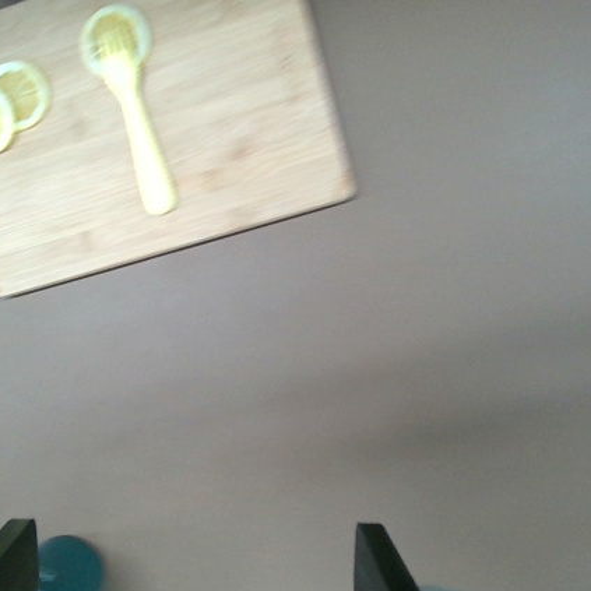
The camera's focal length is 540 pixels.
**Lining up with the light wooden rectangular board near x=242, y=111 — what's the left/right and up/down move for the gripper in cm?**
right by 1.7 centimetres, up by 21.7 centimetres

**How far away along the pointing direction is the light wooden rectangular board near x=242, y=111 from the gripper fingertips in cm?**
roughly 32.4 centimetres

